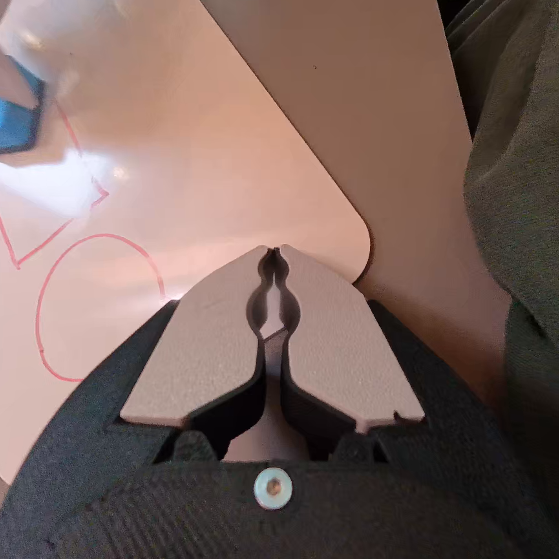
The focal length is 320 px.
Q: Does the white whiteboard at (209, 139) or the surface at (531, 478) sit farther from the camera?
A: the white whiteboard at (209, 139)
Q: Assess if the red circle at (94, 307) is at a larger distance from the camera than the surface at (516, 368).
A: yes
Q: Compute the depth of the surface at (555, 223) in camera coordinates. Roughly is fine.
A: approx. 96 mm
